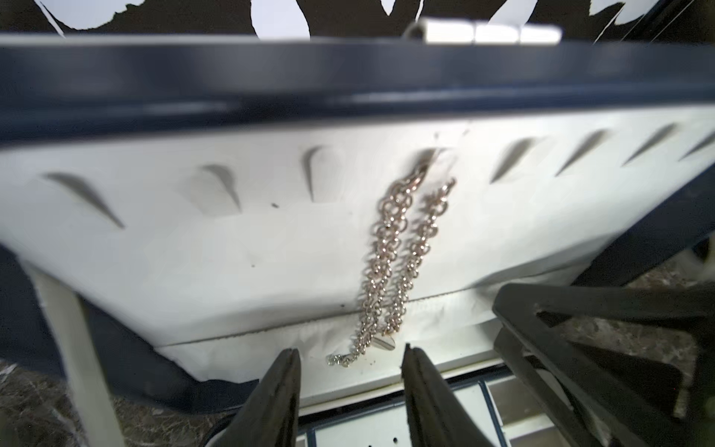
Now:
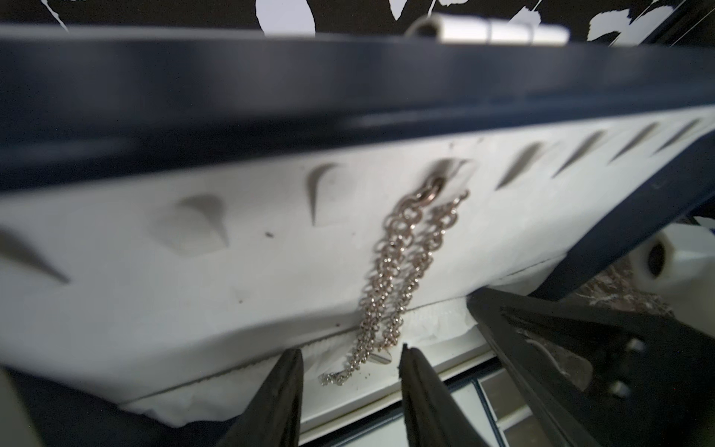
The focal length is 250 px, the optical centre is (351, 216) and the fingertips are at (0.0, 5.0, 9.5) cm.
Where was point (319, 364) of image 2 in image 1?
[325, 343]
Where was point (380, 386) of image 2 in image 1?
[384, 375]
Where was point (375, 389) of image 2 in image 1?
[379, 377]
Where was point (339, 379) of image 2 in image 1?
[345, 361]
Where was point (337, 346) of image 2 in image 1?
[341, 326]
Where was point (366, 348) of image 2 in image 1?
[370, 331]
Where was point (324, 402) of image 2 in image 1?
[330, 380]
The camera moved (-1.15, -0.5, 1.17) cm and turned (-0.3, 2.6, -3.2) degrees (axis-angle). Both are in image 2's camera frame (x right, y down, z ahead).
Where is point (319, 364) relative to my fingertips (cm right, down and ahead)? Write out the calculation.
In image 1: (325, 343)
Lens distortion: small
Corrected for the turn = (325, 343) rotated by (0.3, -2.6, 3.2) degrees = (306, 340)
Disparity in y = 340 - 364 = -24 px
Pixels from centre = 340 - 216 = 124 px
Depth = (focal length · move down - pixels from centre · move ahead) / disparity = (250 · (-0.5) - 124 · 1.17) / (-24) = (-125 - 145.08) / (-24) = -270.08 / (-24) = 11.3 cm
Right of the camera ≈ -1.4 cm
Down from the camera ≈ 6.3 cm
Offset = (right, down, depth) - fingertips = (-1.4, 6.3, 11.3) - (0.0, 5.0, 9.5) = (-1.4, 1.3, 1.8) cm
Would the fingertips close on that exact spot? maybe
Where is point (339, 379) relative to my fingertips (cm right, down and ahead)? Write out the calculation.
In image 1: (345, 361)
Lens distortion: small
Corrected for the turn = (345, 361) rotated by (0.3, -2.6, 3.2) degrees = (326, 359)
Disparity in y = 359 - 379 = -20 px
Pixels from centre = 359 - 216 = 143 px
Depth = (focal length · move down - pixels from centre · move ahead) / disparity = (250 · (-0.5) - 143 · 1.17) / (-20) = (-125 - 167.31) / (-20) = -292.31 / (-20) = 14.6 cm
Right of the camera ≈ -0.7 cm
Down from the camera ≈ 8.9 cm
Offset = (right, down, depth) - fingertips = (-0.7, 8.9, 14.6) - (0.0, 5.0, 9.5) = (-0.7, 3.9, 5.1) cm
Would the fingertips close on that exact spot? no
